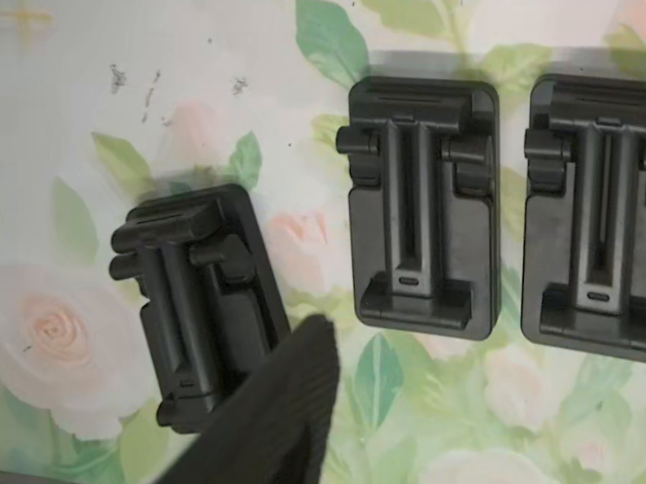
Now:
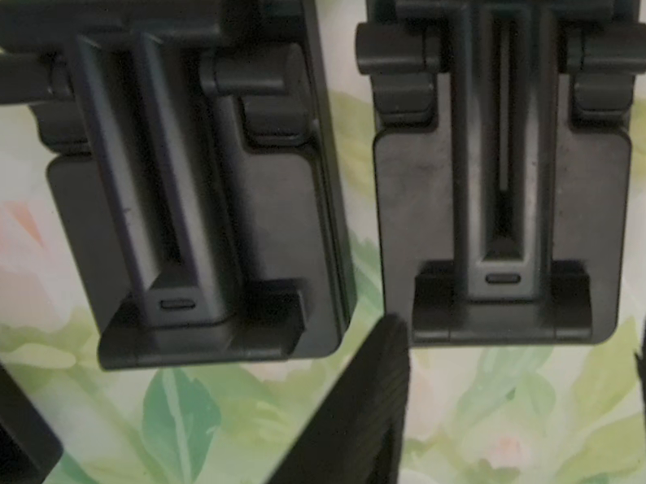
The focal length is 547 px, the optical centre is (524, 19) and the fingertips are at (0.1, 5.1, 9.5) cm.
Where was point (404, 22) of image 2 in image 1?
[552, 130]
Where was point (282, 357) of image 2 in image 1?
[459, 331]
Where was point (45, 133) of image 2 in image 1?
[352, 172]
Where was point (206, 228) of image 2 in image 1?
[430, 238]
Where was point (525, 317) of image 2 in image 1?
[612, 327]
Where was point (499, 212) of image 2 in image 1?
[599, 256]
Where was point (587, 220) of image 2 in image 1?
out of view
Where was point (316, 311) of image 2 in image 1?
[480, 306]
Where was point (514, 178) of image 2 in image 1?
[609, 234]
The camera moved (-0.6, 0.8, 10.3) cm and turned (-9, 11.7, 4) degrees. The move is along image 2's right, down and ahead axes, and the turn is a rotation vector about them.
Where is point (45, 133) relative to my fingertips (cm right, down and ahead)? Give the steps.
In image 1: (352, 172)
Lens distortion: small
With the camera's turn undone = (352, 172) rotated by (9, -11.7, -4) degrees = (237, 108)
Disparity in x = 237 − 45 = 192 px
Pixels from centre = 237 − 524 = -287 px
Depth = (focal length × move right − pixels from centre × move ahead) ÷ disparity = (547 × (-0.6) − (-287) × 10.3) ÷ 192 = (-328.2 − (-2956.1)) ÷ 192 = 2627.9 ÷ 192 = 13.7 cm
Right of the camera ≈ -12.0 cm
Down from the camera ≈ 2.6 cm
Offset = (right, down, depth) − fingertips = (-12.0, 2.6, 13.7) − (0.1, 5.1, 9.5) = (-12.1, -2.5, 4.2) cm
Between the fingers? no
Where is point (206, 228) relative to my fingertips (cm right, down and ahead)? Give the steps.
In image 1: (430, 238)
Lens distortion: small
With the camera's turn undone = (430, 238) rotated by (9, -11.7, -4) degrees = (330, 162)
Disparity in x = 330 − 206 = 124 px
Pixels from centre = 330 − 524 = -194 px
Depth = (focal length × move right − pixels from centre × move ahead) ÷ disparity = (547 × (-0.6) − (-194) × 10.3) ÷ 124 = (-328.2 − (-1998.2)) ÷ 124 = 1670 ÷ 124 = 13.5 cm
Right of the camera ≈ -7.9 cm
Down from the camera ≈ 4.8 cm
Offset = (right, down, depth) − fingertips = (-7.9, 4.8, 13.5) − (0.1, 5.1, 9.5) = (-8.0, -0.3, 4.0) cm
Between the fingers? no
